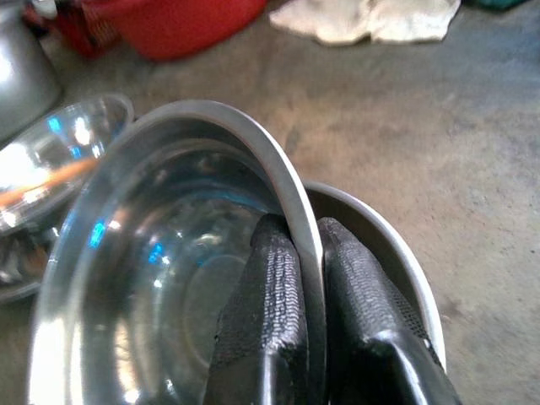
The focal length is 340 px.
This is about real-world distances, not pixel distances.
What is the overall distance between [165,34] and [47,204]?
0.277m

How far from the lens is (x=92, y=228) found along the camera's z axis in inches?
6.45

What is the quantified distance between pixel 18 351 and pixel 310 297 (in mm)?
229

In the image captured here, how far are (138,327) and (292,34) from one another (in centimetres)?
33.7

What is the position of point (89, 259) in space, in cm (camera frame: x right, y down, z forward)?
(-8.7, 2.9, 16.4)

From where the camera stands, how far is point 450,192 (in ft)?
0.607

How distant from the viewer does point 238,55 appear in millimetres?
391

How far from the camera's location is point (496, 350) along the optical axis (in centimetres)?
13.4

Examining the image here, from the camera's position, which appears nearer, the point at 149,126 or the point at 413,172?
the point at 149,126

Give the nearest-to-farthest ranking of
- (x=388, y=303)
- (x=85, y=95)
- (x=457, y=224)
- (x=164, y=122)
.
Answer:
(x=388, y=303)
(x=164, y=122)
(x=457, y=224)
(x=85, y=95)

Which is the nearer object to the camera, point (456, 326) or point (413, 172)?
point (456, 326)

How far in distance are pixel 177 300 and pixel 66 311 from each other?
1.95 inches

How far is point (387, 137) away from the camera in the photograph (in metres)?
0.227

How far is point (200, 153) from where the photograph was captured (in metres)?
0.146

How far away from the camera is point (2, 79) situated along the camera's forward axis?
0.427m

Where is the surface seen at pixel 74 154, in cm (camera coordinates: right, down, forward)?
(-17.3, -3.9, 30.1)

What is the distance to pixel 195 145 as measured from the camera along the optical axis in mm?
144

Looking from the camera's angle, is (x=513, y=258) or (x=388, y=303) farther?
(x=513, y=258)

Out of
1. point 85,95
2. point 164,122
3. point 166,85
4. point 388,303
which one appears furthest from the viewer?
point 85,95

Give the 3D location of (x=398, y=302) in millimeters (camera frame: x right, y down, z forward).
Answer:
(23, 19, 62)

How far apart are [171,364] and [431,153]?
184mm

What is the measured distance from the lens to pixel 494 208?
17.1cm

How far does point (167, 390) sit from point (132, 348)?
0.025 meters
